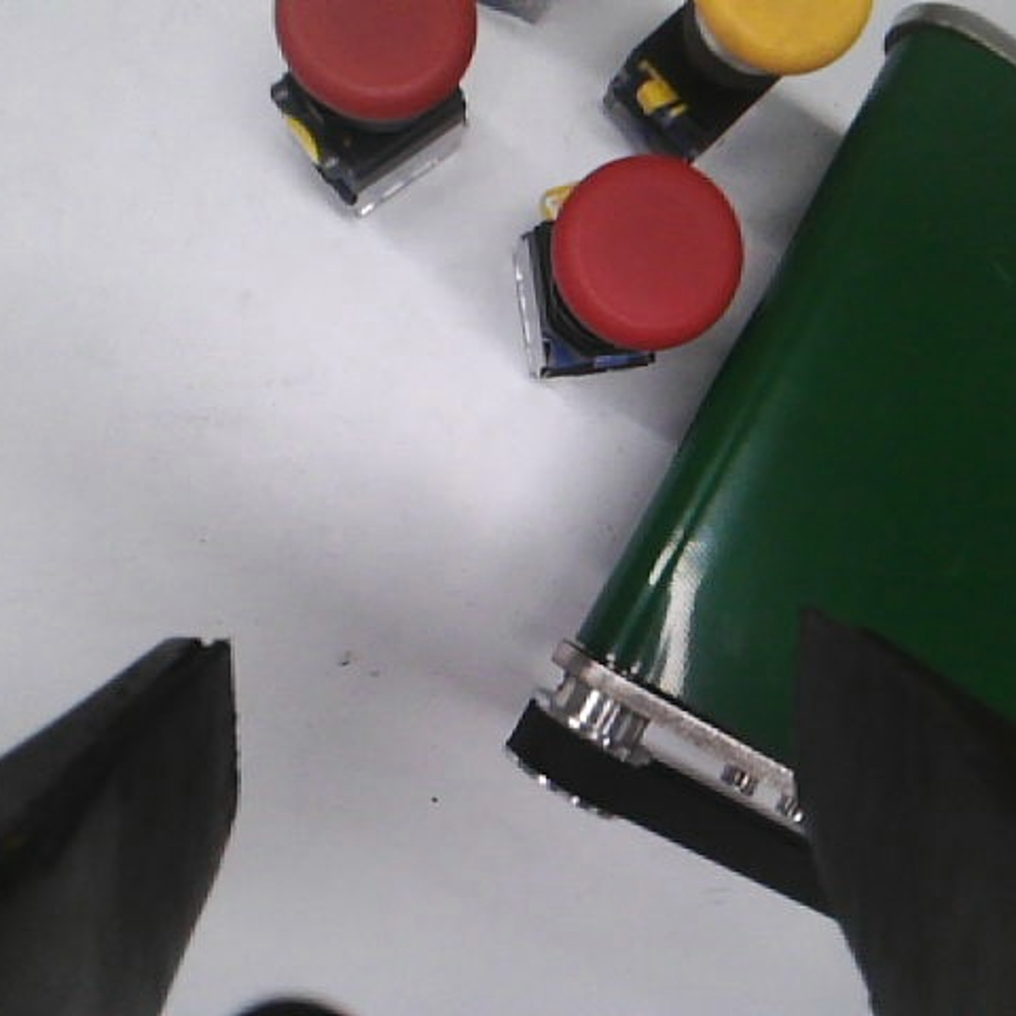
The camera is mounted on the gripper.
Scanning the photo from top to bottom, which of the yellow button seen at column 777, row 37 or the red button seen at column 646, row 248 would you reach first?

the yellow button

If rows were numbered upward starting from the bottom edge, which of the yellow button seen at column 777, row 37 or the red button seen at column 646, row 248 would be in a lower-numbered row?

the red button

